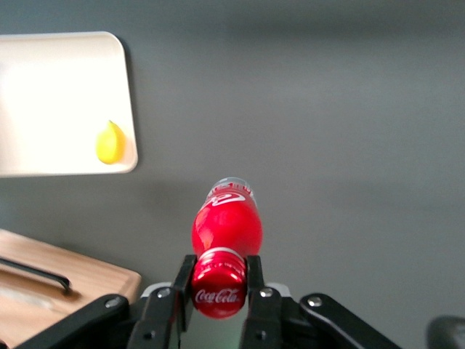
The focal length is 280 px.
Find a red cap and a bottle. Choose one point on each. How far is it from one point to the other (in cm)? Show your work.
Red cap: at (219, 279), depth ~ 12.4 cm
Bottle: at (227, 227), depth ~ 16.9 cm
Difference across the image ~ 1.5 cm
Depth difference = 16.9 - 12.4 = 4.5 cm
Straight-line distance = sqrt(difference across the image**2 + depth difference**2) = sqrt(1.5**2 + 4.5**2) = 4.7 cm
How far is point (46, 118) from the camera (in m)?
0.557
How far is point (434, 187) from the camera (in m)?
0.581
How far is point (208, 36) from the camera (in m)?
0.516
